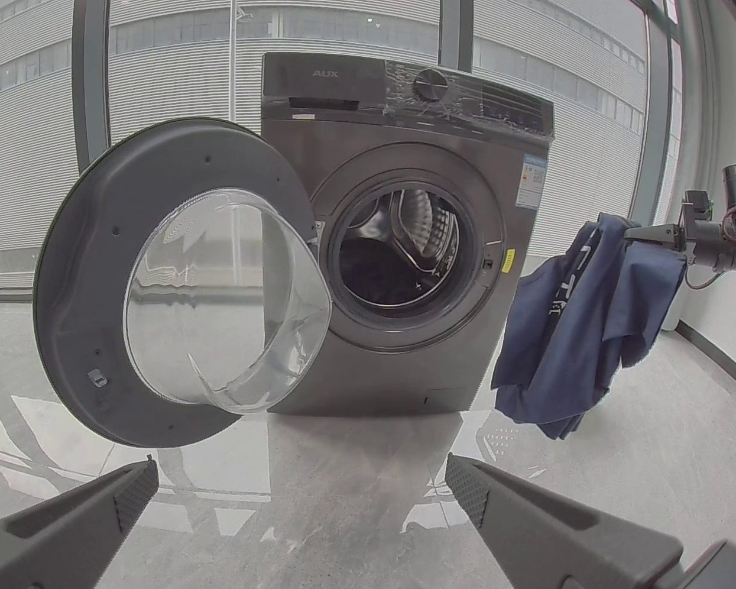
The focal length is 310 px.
(1) Range to the point at <255, 583>? Tell me briefly.
Solution: Roughly 38.6 centimetres.
(2) Let me know the depth of the point at <573, 321>. Tell me briefly.
Solution: Around 39.3 centimetres.
(3) Find the distance between the point at <146, 562> and the camera. Tell me briefly.
Solution: About 34.6 centimetres from the camera.
